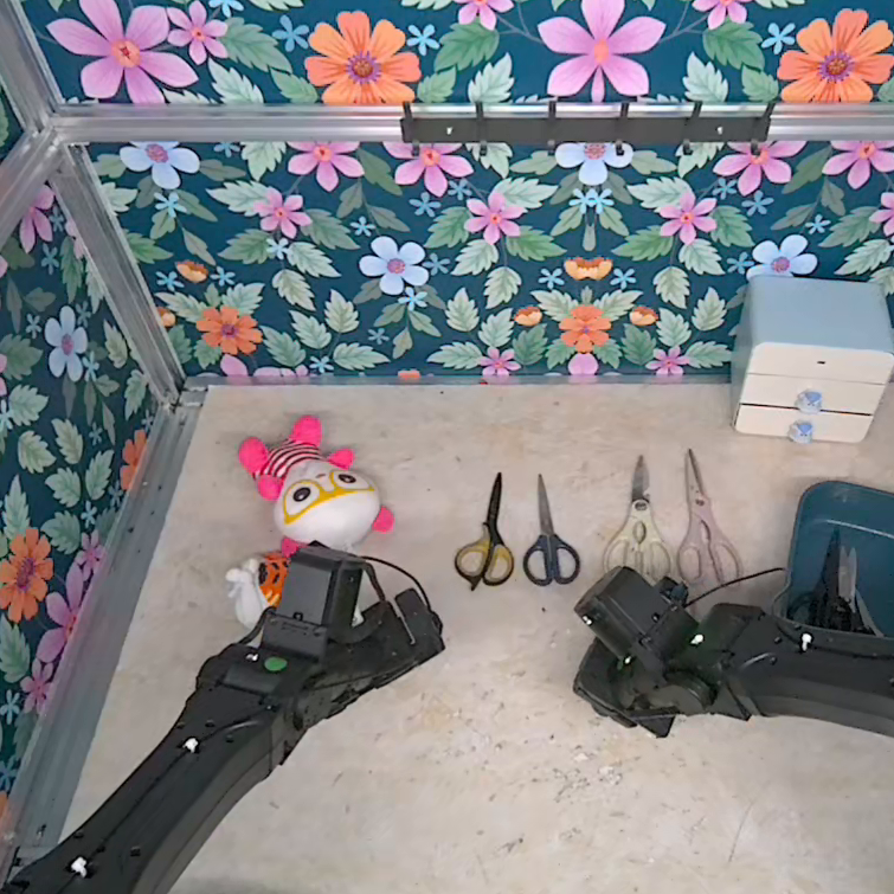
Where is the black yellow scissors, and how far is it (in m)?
(488, 558), 1.036 m
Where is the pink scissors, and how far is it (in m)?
(703, 554), 1.050 m
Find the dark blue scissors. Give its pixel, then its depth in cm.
(550, 557), 104.8 cm
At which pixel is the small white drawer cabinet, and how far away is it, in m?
(810, 355), 1.060 m
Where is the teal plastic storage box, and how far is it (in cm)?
(857, 553), 104.2 cm
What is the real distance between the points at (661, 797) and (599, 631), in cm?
24.2
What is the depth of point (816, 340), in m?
1.057
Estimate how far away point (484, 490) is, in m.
1.109
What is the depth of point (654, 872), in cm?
82.1
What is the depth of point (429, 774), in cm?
88.3
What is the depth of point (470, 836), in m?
0.845
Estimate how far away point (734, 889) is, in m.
0.815
